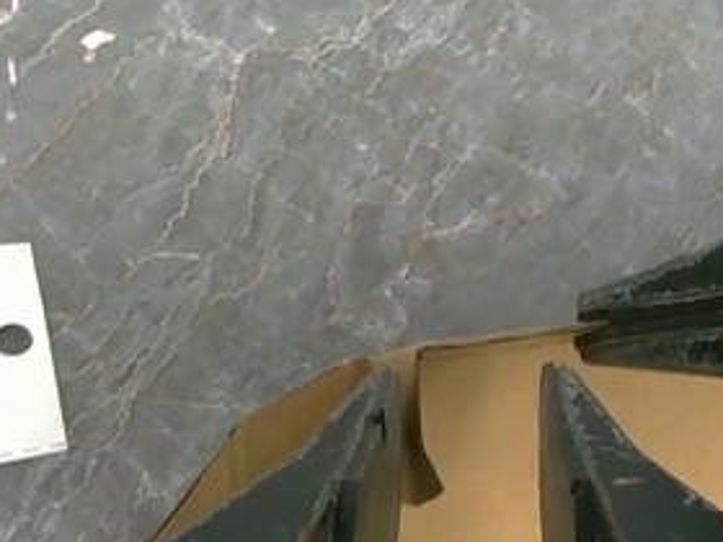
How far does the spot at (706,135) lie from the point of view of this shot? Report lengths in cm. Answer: 31.4 cm
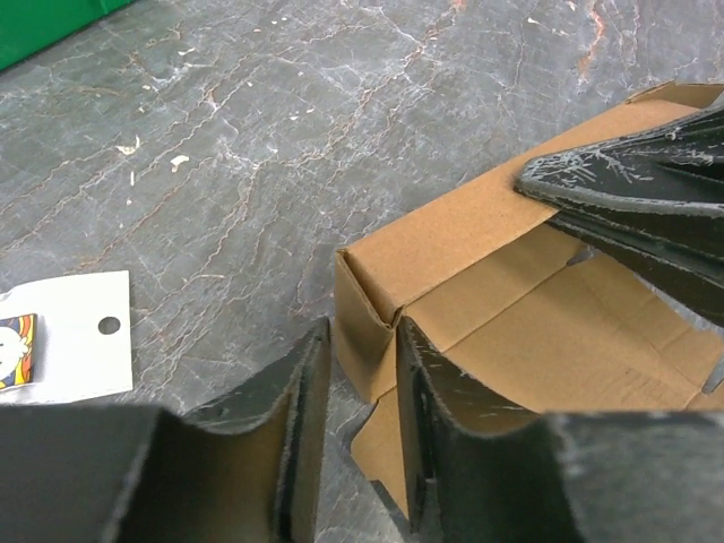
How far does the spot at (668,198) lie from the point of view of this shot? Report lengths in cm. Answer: 11.7 cm
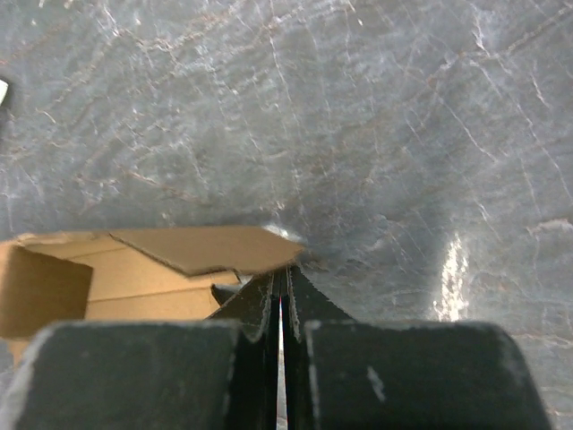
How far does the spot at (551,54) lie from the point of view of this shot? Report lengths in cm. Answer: 11.8 cm
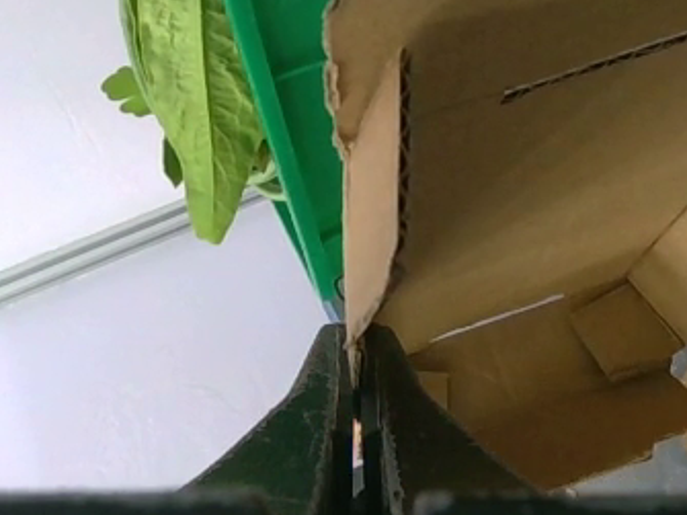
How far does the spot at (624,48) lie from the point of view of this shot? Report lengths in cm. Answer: 10.0 cm
